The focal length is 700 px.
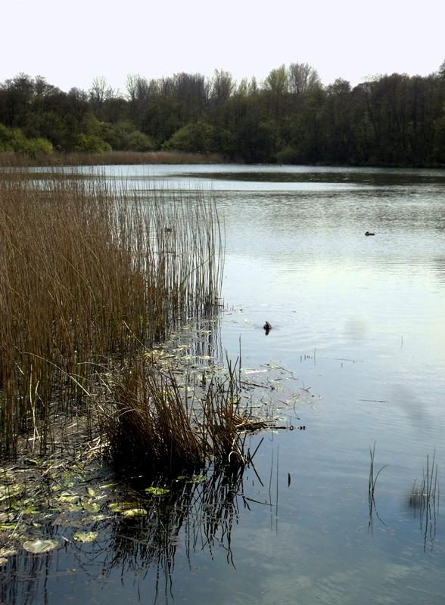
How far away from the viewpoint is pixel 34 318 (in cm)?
430

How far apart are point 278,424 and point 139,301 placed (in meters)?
2.19

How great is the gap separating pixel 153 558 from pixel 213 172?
3818cm

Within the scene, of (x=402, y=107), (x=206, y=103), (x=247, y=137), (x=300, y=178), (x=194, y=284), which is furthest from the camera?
(x=206, y=103)

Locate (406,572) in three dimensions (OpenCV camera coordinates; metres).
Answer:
(0.76, 1.11, 2.86)

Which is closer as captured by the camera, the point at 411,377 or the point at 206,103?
the point at 411,377

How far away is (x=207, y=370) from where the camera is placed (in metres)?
5.30

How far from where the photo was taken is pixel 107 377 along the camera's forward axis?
4746 mm

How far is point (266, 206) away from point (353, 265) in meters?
9.18

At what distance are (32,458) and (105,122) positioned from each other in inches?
2212

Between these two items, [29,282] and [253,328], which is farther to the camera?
[253,328]

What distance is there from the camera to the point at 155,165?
47.1 meters

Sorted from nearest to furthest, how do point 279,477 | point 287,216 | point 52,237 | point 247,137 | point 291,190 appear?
point 279,477 → point 52,237 → point 287,216 → point 291,190 → point 247,137

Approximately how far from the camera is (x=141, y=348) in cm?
539

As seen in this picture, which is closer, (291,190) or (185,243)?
(185,243)

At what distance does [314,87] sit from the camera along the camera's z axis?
6769 centimetres

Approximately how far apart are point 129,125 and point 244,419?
2219 inches

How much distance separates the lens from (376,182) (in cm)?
3170

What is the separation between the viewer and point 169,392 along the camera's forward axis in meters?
3.68

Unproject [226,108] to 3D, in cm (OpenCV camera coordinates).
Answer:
(40, -1859, 6675)

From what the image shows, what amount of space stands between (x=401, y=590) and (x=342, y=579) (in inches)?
9.1

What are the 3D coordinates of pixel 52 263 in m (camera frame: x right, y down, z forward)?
(-1.25, -0.29, 5.11)

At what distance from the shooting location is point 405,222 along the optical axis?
1623 centimetres
